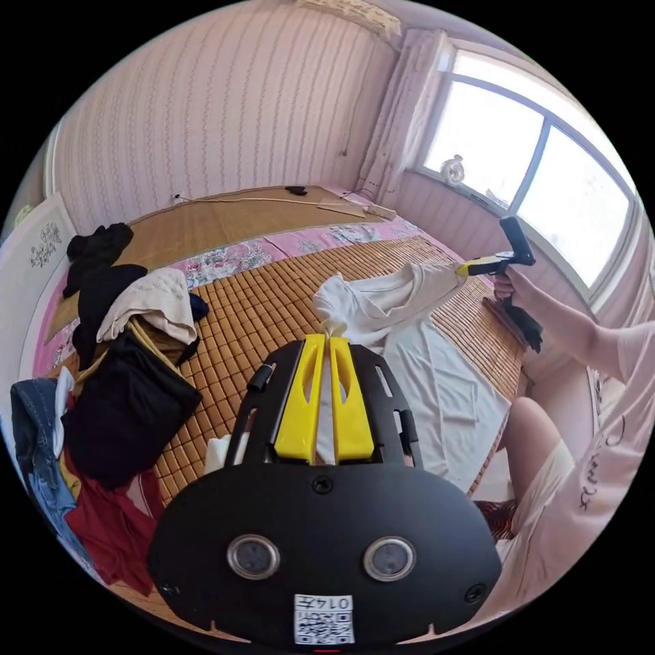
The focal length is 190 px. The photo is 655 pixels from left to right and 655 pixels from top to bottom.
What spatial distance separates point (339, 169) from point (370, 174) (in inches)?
12.20

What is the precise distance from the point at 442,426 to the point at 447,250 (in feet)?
3.71

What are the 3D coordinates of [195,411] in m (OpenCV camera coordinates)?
(-0.268, 0.152, 0.309)

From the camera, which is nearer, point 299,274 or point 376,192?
point 299,274

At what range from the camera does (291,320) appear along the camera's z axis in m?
0.49

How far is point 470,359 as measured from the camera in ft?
1.70

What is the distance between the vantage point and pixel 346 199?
125.1 cm

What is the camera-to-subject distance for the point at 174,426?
25.9 cm

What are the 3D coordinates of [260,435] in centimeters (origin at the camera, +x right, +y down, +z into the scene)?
(-2.6, 3.8, 6.3)

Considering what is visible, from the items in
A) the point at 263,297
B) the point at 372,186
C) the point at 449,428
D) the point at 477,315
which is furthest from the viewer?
the point at 372,186

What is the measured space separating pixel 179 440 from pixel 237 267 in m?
0.53

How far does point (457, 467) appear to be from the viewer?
0.32 m

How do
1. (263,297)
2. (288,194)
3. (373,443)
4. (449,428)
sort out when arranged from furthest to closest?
(288,194), (263,297), (449,428), (373,443)

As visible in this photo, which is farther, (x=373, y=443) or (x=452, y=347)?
(x=452, y=347)

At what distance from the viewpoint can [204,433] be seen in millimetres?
289

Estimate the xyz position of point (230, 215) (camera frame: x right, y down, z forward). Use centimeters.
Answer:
(-53.7, -64.7, 84.0)

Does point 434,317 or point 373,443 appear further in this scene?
point 434,317

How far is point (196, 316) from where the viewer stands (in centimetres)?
42.1

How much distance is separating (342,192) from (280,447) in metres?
1.81

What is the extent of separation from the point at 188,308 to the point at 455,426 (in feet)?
2.25

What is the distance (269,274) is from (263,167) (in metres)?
1.28

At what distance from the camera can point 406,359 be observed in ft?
1.56

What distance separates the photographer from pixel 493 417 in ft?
1.30
